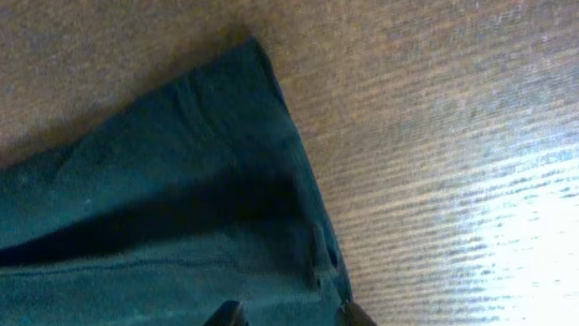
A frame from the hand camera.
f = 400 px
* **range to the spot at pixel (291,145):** 12.8 centimeters
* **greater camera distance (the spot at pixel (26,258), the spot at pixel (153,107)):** the spot at pixel (26,258)
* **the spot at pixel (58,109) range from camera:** 14.1 centimeters
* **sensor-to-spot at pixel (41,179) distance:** 14.6 centimeters
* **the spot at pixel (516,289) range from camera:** 13.4 centimeters
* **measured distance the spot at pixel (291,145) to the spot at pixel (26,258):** 11.9 centimeters
